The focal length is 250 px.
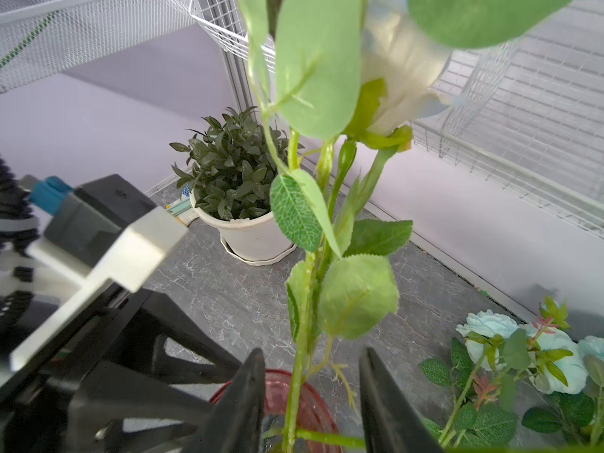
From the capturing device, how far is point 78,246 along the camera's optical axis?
0.117m

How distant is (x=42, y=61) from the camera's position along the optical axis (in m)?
0.306

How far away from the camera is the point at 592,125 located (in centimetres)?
23.8

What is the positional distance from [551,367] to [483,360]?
75 millimetres

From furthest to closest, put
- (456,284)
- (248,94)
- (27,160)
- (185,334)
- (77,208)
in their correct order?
(248,94)
(27,160)
(456,284)
(185,334)
(77,208)

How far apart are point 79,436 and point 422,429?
15.5 cm

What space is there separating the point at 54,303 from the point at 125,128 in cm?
49.7

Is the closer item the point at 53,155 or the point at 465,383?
the point at 465,383

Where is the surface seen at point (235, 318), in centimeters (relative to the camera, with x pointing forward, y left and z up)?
(41.7, 10.6, -13.7)

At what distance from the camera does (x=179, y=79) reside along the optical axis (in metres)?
0.545

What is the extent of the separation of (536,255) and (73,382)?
0.493 m

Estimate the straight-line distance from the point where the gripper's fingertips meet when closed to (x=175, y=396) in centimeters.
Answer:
9.2

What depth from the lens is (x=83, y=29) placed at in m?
0.314

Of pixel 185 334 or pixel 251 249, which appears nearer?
pixel 185 334

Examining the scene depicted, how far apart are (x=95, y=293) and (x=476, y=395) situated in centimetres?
40.9

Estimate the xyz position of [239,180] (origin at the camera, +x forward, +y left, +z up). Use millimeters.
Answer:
(370, 89, 63)

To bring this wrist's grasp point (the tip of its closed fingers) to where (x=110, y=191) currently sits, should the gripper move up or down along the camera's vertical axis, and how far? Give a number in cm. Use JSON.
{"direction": "up", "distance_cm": 6.5}

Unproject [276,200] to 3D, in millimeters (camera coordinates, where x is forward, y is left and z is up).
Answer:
(102, 10, 10)

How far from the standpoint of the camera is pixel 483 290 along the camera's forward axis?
42.0 cm

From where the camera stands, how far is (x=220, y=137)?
0.324 m

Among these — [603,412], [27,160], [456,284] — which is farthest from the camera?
[27,160]

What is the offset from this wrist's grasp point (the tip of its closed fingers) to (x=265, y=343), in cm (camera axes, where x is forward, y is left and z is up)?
(29.6, 5.9, -11.7)

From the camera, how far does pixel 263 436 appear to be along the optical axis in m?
0.173

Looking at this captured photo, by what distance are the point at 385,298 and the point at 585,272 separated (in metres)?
0.388

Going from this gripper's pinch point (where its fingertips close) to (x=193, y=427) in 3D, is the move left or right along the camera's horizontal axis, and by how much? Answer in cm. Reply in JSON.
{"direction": "left", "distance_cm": 6.9}

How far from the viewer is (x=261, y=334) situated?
1.311 feet
